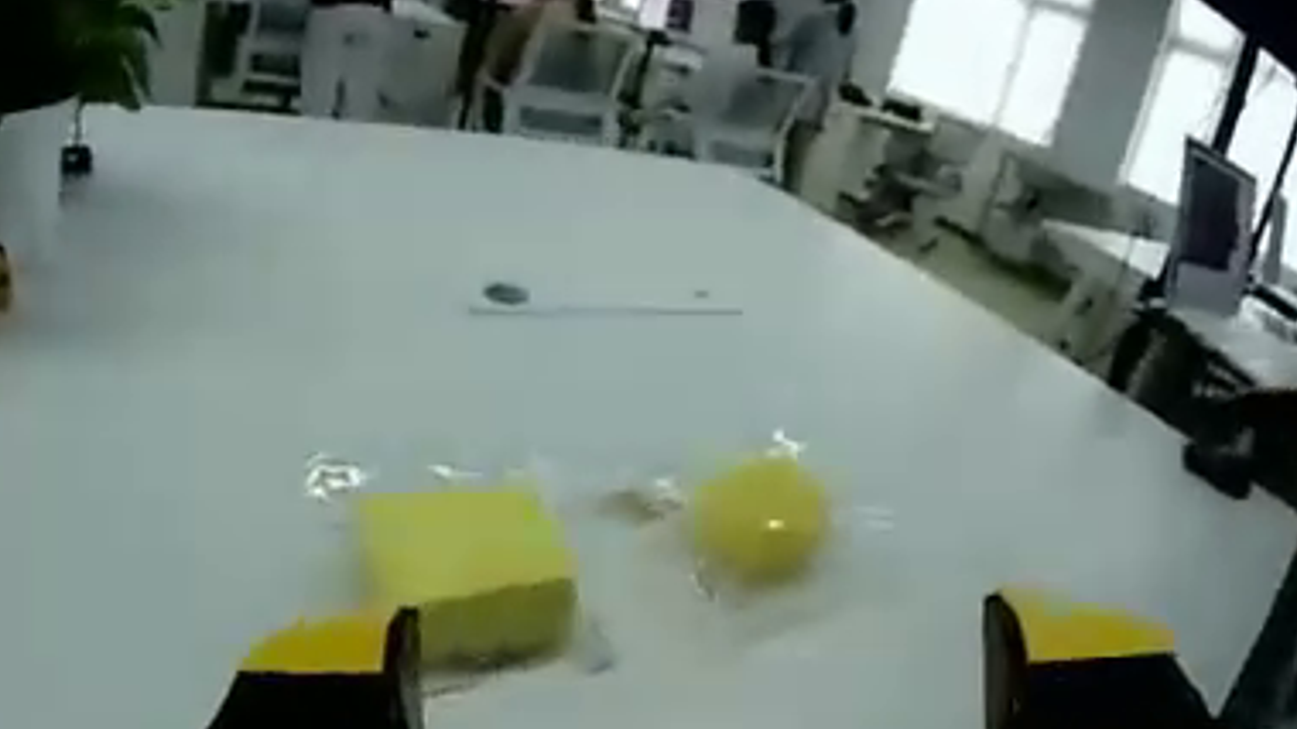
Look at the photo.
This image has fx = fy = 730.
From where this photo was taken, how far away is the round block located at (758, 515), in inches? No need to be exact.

Roughly 15 inches from the viewpoint.

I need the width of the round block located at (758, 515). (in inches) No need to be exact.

I'd say 3 inches.

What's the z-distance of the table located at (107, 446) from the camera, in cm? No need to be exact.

29 centimetres, roughly.

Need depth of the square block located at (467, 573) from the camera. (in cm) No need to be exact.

Roughly 27 centimetres from the viewpoint.

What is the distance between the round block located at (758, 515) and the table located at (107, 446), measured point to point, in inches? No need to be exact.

approx 14 inches

